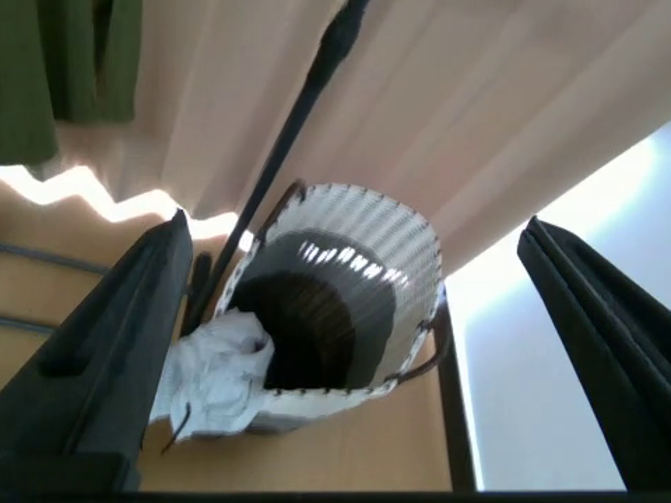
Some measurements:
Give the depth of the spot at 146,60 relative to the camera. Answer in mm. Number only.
794
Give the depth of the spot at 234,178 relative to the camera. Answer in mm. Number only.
1085
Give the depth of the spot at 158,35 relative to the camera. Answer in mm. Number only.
758
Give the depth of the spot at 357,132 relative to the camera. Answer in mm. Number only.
982
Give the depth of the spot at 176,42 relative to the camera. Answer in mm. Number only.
771
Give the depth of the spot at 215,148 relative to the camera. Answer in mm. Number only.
992
